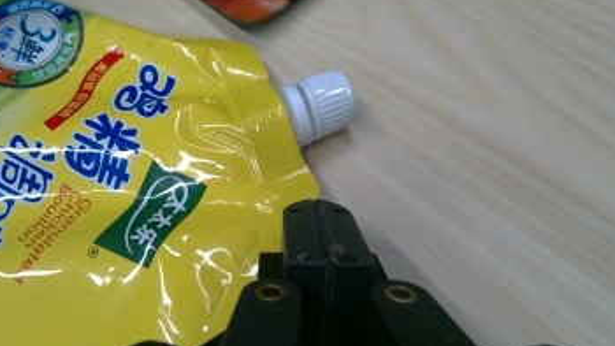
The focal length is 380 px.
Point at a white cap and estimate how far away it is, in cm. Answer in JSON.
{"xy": [318, 99], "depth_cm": 12.5}
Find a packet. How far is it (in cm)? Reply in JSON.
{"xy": [106, 171], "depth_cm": 9.9}
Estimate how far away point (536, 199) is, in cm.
12.1
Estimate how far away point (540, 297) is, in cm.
11.0
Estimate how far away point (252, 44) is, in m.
0.155
